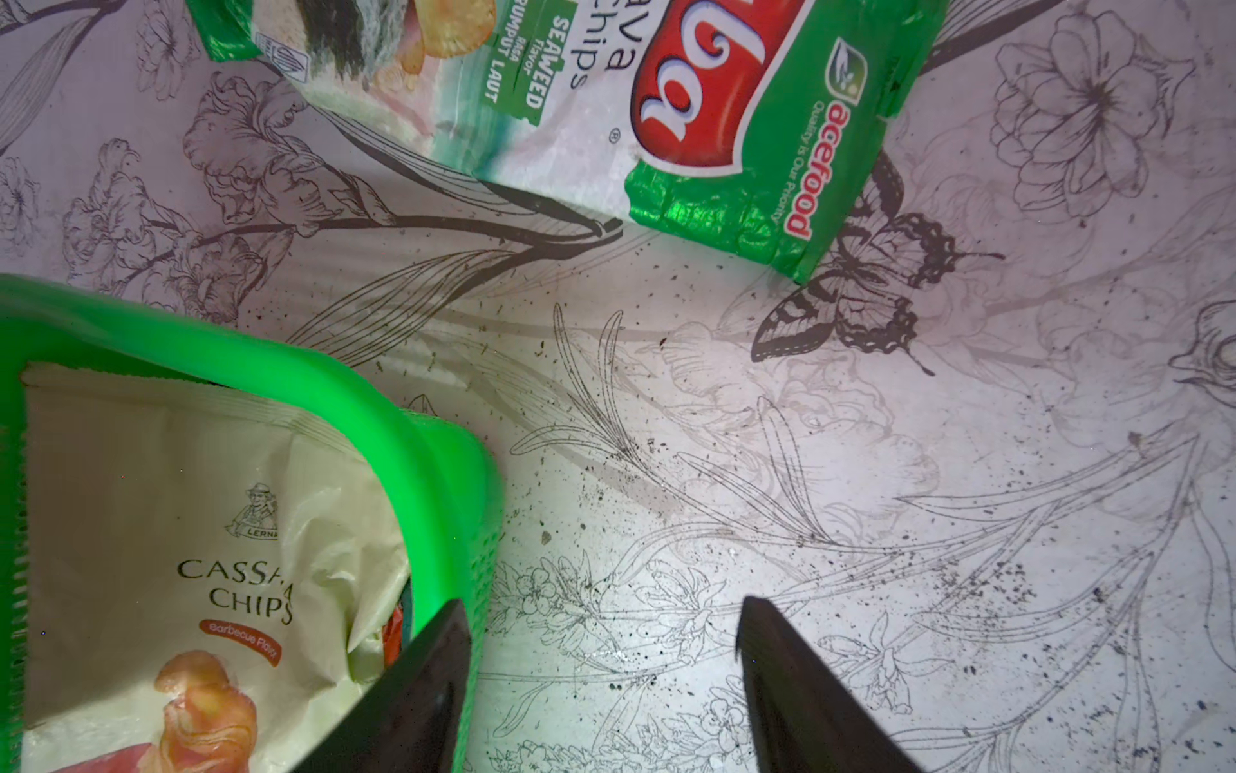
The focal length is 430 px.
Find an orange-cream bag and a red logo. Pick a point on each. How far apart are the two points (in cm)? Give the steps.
Orange-cream bag: pixel (216, 578), depth ≈ 21.4 cm
Red logo: pixel (714, 55), depth ≈ 16.0 cm
Gap across the image ≈ 30.9 cm
Depth gap = 21.4 − 16.0 = 5.4 cm
Total distance = √(gap across the image² + depth gap²) = √(30.9² + 5.4²) = 31.4 cm
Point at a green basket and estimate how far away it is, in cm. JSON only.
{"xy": [203, 355], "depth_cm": 13.2}
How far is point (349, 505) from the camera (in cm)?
20.7
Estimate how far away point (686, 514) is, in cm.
19.6
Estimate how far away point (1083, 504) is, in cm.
15.8
